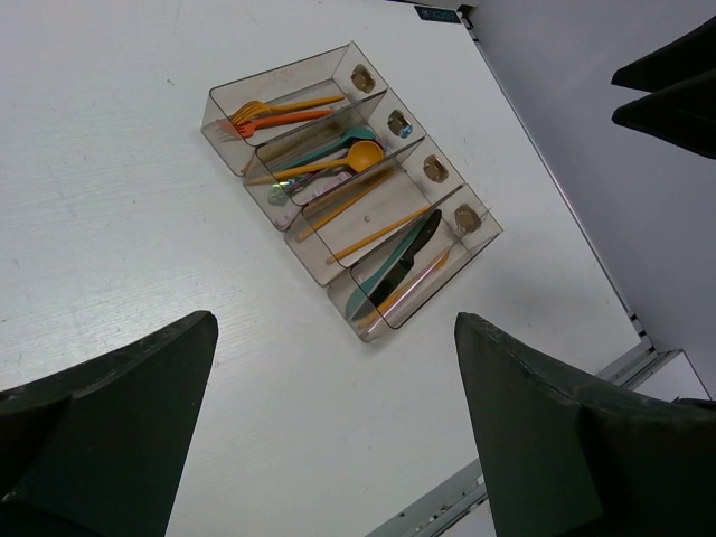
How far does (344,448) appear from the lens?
1.429 feet

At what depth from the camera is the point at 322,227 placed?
0.520m

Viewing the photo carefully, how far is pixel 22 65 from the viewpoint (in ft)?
1.433

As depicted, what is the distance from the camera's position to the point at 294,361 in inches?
17.57

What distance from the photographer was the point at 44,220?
0.393 meters

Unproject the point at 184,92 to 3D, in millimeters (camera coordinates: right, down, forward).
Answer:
(-193, -210, 508)

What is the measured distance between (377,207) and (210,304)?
0.821 ft

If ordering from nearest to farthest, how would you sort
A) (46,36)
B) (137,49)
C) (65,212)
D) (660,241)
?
(65,212) → (46,36) → (137,49) → (660,241)

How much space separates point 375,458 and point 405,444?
1.54 inches

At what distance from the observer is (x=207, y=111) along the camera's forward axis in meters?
0.471

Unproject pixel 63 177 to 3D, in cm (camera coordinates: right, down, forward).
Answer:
(-27.3, -9.1, 41.4)

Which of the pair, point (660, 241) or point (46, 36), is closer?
point (46, 36)

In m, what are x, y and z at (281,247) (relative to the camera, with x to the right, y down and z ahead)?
(-0.076, -0.028, 0.488)

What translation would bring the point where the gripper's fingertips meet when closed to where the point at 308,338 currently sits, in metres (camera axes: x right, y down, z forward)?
(-0.038, 0.052, 0.313)

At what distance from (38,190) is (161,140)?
129 mm

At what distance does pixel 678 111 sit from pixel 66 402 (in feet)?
1.387

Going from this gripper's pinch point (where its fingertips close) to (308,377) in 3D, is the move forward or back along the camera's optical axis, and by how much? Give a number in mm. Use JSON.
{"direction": "forward", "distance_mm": 297}

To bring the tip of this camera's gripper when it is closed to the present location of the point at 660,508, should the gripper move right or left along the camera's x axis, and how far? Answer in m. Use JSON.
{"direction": "right", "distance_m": 0.045}

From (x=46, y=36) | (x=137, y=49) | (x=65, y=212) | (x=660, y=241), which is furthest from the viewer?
(x=660, y=241)

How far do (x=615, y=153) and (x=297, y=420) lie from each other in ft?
2.288

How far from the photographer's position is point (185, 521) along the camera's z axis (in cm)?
35.5

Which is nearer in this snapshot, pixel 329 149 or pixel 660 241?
pixel 329 149

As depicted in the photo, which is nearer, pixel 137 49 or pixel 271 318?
pixel 271 318

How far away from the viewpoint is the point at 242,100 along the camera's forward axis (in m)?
0.517

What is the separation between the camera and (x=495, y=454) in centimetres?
11.0

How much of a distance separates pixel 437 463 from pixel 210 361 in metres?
0.400

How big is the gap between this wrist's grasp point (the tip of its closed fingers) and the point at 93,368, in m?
0.075
